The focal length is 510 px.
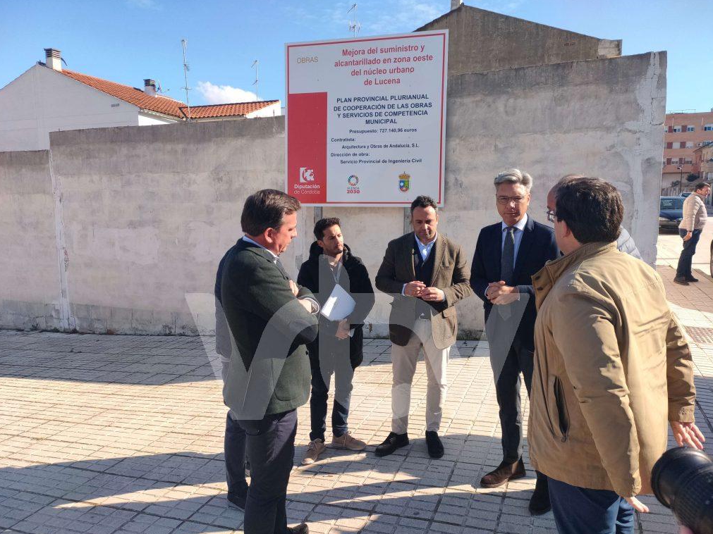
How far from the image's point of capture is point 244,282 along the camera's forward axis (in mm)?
2194

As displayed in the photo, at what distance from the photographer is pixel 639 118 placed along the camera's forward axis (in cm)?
568

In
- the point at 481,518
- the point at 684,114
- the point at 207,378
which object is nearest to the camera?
the point at 481,518

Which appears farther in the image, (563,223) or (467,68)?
(467,68)

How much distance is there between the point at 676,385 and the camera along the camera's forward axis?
203 cm

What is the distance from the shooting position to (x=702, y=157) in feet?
210

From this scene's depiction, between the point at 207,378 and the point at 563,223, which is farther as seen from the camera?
the point at 207,378

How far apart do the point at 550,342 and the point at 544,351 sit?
57mm

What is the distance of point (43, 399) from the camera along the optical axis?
18.0 ft

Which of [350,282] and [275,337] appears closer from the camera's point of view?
[275,337]

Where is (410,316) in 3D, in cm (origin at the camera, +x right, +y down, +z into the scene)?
(38, 36, 366)

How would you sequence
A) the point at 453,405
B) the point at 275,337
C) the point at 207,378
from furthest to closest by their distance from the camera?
1. the point at 207,378
2. the point at 453,405
3. the point at 275,337

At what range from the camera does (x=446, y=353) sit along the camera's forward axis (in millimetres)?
3702

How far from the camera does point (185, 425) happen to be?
14.9 feet

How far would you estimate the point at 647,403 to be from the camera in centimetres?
174

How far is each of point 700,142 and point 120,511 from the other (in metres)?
87.6

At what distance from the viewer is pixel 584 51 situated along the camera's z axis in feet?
47.4

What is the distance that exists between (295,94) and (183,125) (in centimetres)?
189

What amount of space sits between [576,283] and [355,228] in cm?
528

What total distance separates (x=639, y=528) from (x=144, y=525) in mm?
2806

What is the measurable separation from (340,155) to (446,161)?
4.49 ft

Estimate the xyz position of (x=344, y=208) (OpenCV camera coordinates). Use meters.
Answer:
(-0.16, -0.78, 6.89)

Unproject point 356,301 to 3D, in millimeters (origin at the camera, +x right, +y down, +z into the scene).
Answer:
(0, 241, 3600)
